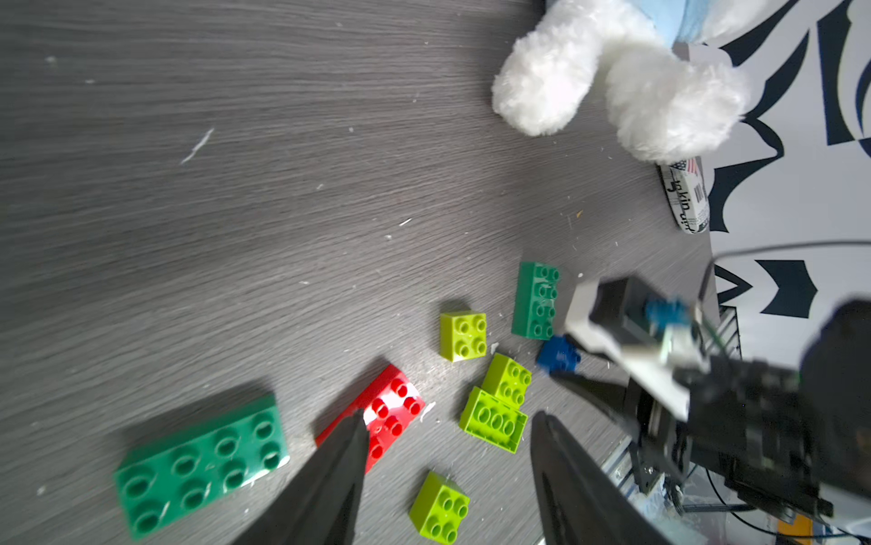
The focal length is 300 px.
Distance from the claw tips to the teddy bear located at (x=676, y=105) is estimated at 24 centimetres.
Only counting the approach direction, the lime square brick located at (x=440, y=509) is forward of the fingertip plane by 6 centimetres.
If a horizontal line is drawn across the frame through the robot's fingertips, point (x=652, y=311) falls above it.
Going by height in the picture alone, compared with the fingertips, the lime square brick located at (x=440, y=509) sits lower.
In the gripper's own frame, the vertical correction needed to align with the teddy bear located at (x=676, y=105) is 8 centimetres up.
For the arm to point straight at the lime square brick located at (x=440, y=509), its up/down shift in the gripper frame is 16 centimetres down.
